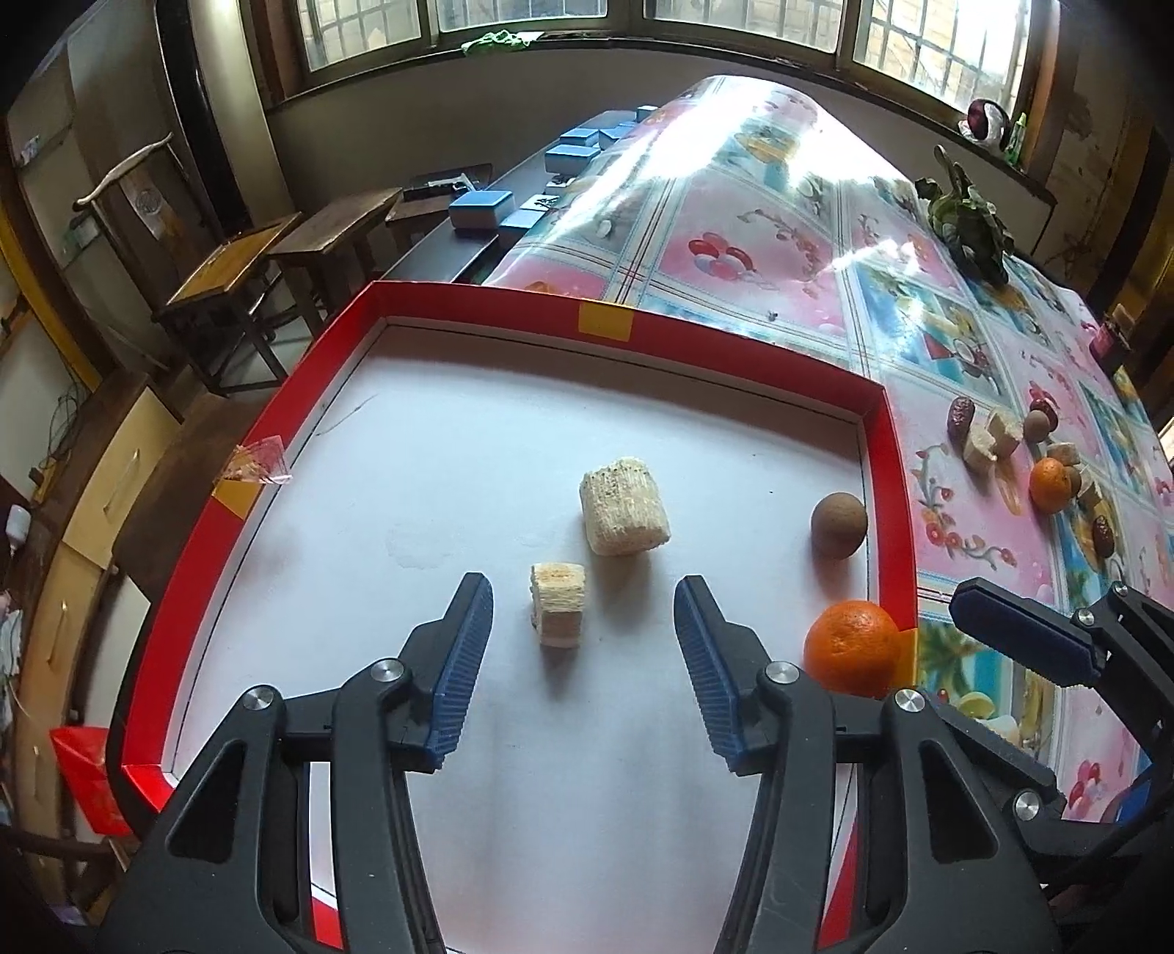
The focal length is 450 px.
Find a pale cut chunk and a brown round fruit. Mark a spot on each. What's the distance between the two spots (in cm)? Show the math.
Pale cut chunk: pixel (625, 518), depth ≈ 13.5 cm
Brown round fruit: pixel (837, 518), depth ≈ 14.8 cm
Gap in the image plane ≈ 8.1 cm
Depth gap = 14.8 - 13.5 = 1.3 cm
Total distance = sqrt(gap in the image plane^2 + depth gap^2) = sqrt(8.1^2 + 1.3^2) = 8.2 cm
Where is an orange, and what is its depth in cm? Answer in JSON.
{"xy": [853, 641], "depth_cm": 11.5}
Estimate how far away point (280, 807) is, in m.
0.046
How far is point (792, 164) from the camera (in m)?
0.307
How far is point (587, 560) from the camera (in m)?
0.156
